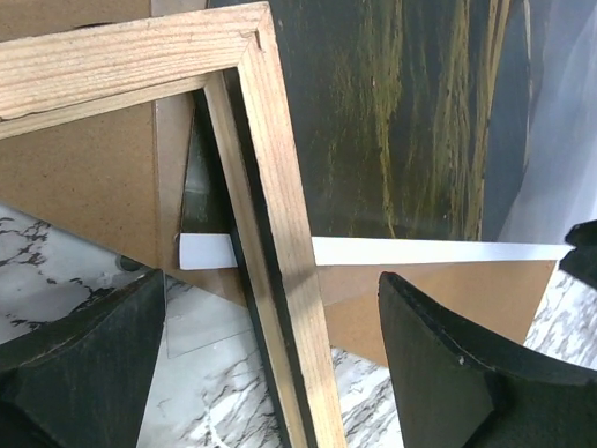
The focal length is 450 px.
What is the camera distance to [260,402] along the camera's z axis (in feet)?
0.633

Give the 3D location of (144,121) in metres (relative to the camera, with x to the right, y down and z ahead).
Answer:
(-0.045, -0.030, 0.133)

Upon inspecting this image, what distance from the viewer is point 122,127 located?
12.9cm

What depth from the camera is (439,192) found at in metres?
0.238

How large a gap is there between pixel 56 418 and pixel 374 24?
0.172 m

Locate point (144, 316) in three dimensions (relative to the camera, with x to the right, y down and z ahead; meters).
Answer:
(-0.043, 0.026, 0.127)

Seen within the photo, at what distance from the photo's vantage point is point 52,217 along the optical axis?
0.123 metres

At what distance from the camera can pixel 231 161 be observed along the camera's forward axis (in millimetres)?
148

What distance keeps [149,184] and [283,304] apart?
0.062 metres

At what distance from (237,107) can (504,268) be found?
0.241 m

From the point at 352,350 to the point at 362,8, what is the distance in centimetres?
15.2

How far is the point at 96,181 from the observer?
0.418 ft

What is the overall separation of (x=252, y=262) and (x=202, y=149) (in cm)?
4.4

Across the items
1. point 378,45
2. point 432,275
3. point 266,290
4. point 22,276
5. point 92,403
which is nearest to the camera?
point 92,403

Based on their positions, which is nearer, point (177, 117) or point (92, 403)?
point (92, 403)

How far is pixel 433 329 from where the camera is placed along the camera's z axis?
0.095 m

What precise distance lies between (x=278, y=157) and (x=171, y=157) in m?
0.033

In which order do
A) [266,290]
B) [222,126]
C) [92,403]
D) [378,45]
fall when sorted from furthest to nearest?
[378,45] > [266,290] > [222,126] > [92,403]

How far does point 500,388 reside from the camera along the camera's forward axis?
0.209ft

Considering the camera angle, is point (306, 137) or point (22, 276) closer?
point (22, 276)

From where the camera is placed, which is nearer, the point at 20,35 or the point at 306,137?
the point at 20,35

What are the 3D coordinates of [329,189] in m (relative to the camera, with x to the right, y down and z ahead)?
(0.013, -0.014, 0.186)

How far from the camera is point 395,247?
0.224 metres
